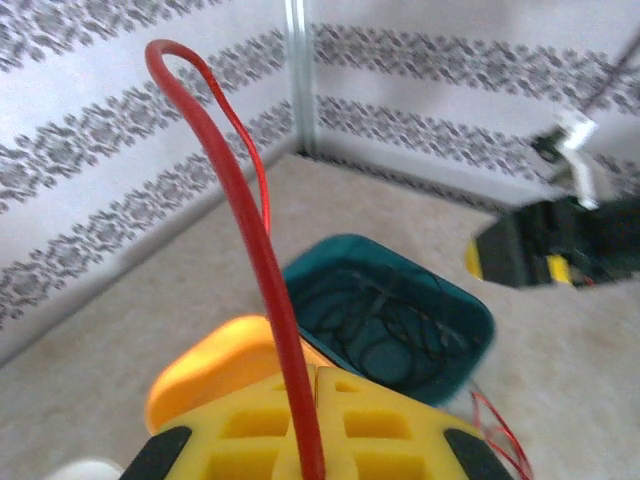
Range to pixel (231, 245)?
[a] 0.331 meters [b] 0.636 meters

[b] 0.636 meters

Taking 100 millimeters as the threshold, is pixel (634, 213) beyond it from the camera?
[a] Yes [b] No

[a] Yes

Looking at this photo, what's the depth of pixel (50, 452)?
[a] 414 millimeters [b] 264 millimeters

[a] 414 millimeters

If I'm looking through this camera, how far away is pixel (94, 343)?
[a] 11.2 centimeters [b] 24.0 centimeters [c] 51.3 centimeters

[c] 51.3 centimeters

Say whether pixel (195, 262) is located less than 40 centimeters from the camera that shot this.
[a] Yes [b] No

[b] No

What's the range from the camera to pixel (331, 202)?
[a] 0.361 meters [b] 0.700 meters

[b] 0.700 meters

